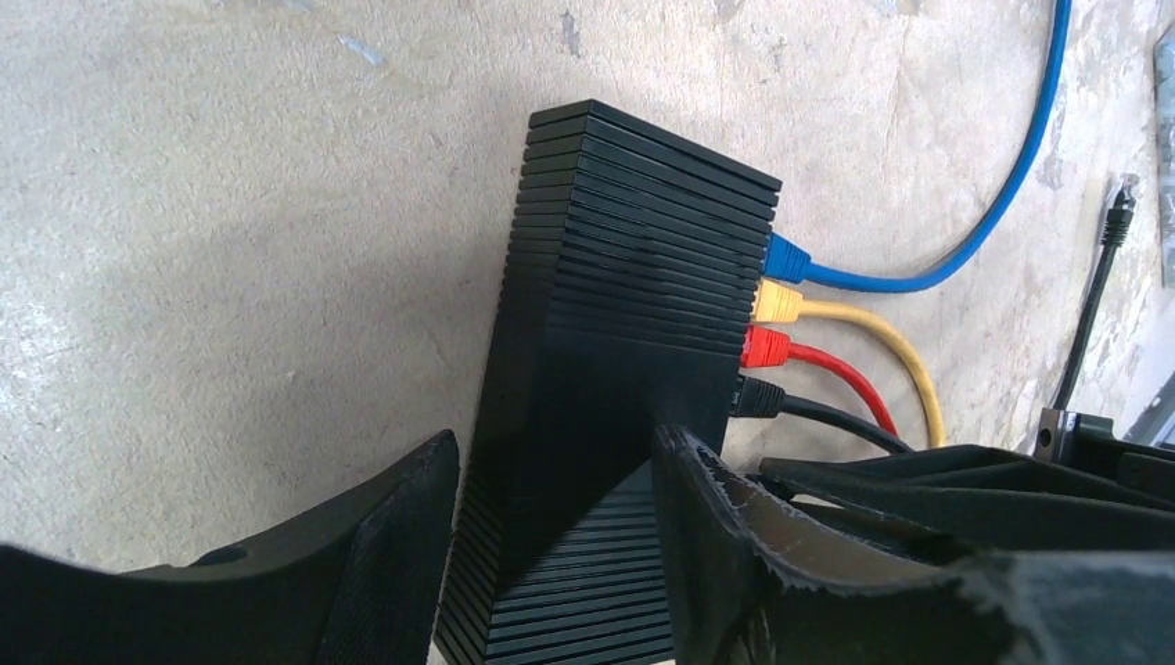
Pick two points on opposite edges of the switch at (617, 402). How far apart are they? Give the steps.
True size ≈ 6.7 cm
Opposite edges: (485, 374), (725, 425)
Size in the image = √((725 − 485)² + (425 − 374)²) = 245 px
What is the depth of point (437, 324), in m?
0.145
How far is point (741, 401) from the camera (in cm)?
18.3
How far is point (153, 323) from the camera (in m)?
0.114
